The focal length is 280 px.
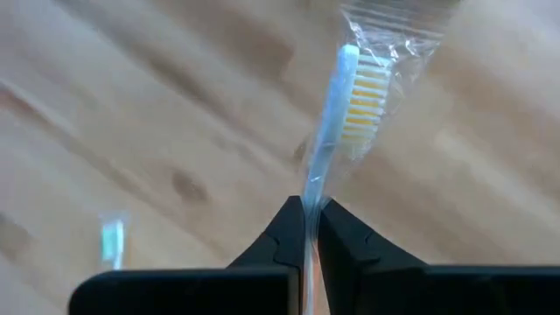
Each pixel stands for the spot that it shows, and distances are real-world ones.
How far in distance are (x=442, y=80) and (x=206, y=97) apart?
194mm

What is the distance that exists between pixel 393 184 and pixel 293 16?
161mm

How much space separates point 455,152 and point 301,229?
0.666 ft

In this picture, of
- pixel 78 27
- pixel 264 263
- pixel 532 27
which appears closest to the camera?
pixel 264 263

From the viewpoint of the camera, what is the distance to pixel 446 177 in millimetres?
229

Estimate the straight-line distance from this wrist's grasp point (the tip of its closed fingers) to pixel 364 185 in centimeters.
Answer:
13.5

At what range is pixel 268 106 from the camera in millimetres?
236

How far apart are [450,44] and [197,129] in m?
0.218

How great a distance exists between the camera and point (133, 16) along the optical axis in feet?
0.792

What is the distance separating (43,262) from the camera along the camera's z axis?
24.9 cm

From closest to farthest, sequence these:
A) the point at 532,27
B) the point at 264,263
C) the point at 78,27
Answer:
the point at 264,263
the point at 532,27
the point at 78,27

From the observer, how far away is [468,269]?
0.036 m

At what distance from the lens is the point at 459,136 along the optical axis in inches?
8.96

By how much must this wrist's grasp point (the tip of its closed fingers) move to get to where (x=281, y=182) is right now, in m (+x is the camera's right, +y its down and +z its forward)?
(-0.014, 0.003, 0.127)

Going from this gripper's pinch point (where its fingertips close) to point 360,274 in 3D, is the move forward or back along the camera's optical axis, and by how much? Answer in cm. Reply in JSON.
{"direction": "back", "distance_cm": 5.2}

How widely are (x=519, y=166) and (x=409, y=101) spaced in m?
0.102

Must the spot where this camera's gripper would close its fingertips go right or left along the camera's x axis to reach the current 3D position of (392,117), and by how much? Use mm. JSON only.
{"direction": "right", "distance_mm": 76}

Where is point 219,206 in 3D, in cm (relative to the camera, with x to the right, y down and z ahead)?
(-5.6, 4.1, 24.0)

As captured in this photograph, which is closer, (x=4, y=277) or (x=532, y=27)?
(x=532, y=27)

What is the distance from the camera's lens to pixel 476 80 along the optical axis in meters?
0.226

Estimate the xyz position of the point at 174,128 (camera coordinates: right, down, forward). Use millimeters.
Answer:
(-94, -25, 241)

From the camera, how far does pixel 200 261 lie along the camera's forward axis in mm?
242

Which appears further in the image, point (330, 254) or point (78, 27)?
point (78, 27)

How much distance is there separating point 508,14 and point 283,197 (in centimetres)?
23.2

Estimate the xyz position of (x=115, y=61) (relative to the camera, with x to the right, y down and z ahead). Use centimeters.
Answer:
(-14.7, -8.2, 24.3)

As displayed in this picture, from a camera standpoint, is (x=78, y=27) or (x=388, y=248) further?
(x=78, y=27)

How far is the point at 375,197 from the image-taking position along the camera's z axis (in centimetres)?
23.2
